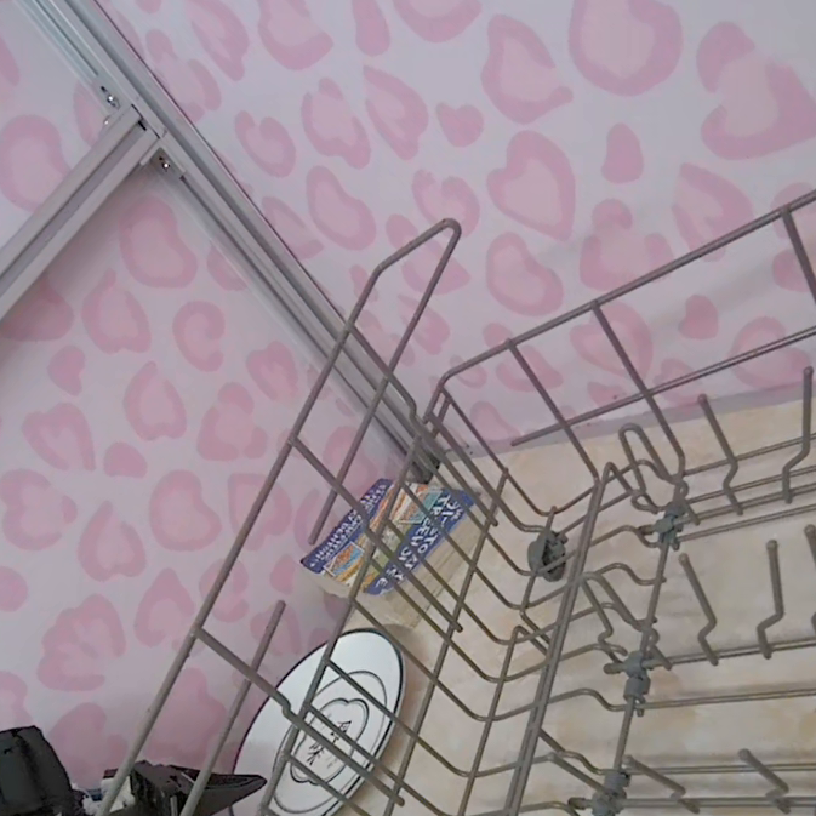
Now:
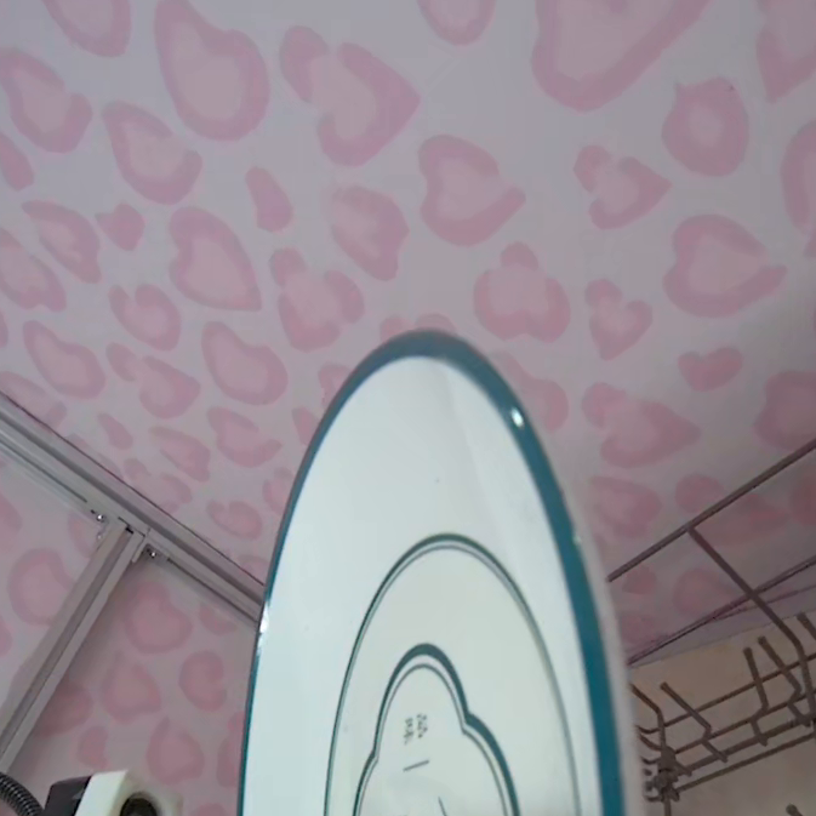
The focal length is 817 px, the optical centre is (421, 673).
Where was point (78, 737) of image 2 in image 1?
[51, 352]
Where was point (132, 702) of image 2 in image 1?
[118, 332]
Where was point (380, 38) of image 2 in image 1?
out of view
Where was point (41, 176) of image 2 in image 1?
out of view
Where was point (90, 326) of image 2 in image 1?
out of view
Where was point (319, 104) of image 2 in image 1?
out of view
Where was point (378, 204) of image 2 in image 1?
out of view
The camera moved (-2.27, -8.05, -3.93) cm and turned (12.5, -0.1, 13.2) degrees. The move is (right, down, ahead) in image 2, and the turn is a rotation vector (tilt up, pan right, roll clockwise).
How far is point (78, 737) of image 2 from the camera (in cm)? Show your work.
Same point in image 1: (51, 352)
Lens distortion: small, but non-square pixels can throw off triangulation
Depth ≈ 76.8 cm
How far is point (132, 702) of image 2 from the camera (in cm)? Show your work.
Same point in image 1: (118, 332)
Lens distortion: small, but non-square pixels can throw off triangulation
Depth ≈ 80.4 cm
